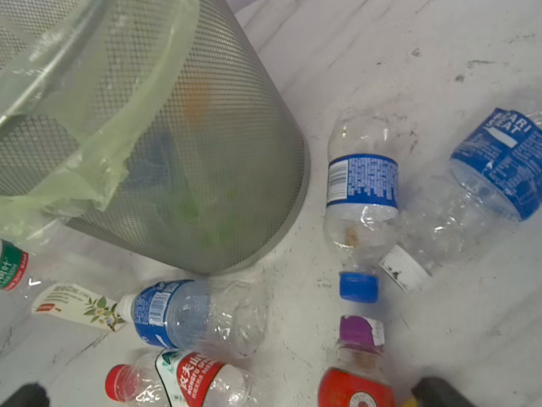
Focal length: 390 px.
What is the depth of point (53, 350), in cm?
52.3
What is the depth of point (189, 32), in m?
0.22
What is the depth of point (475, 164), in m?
0.27
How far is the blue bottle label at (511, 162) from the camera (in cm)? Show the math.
Real size ~ 4.7 cm
Edge pixels: (492, 184), (541, 130)
Size in pixels = sqrt((541 - 492)**2 + (184 - 130)**2) = 73 px
Distance from the camera = focal length * real size / size in pixels = 390 * 4.7 / 73 = 25.1 cm
